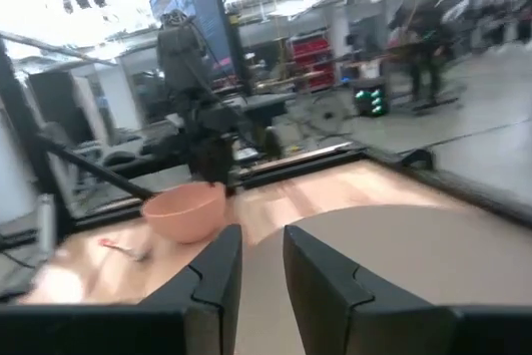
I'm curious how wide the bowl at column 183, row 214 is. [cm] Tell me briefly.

The bowl at column 183, row 214 is approximately 13.4 centimetres in width.

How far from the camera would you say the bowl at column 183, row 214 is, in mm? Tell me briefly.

The camera sees the bowl at column 183, row 214 at a depth of 528 millimetres.

